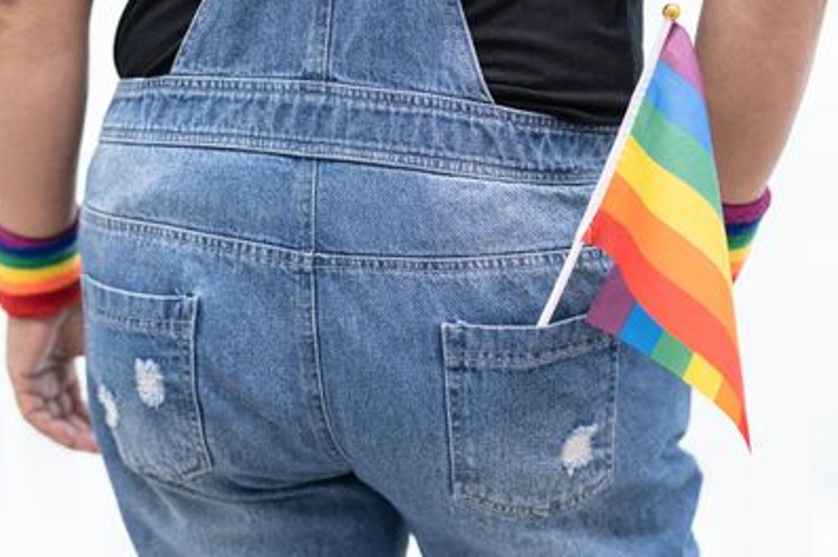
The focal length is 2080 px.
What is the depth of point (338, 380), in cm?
148.5
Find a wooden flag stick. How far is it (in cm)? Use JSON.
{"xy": [608, 165], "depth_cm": 143.5}
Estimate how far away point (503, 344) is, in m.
1.464
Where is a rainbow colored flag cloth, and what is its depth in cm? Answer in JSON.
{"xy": [665, 233], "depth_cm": 144.2}
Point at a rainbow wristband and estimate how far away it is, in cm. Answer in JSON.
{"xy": [34, 271], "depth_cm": 184.3}
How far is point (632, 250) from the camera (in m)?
1.434
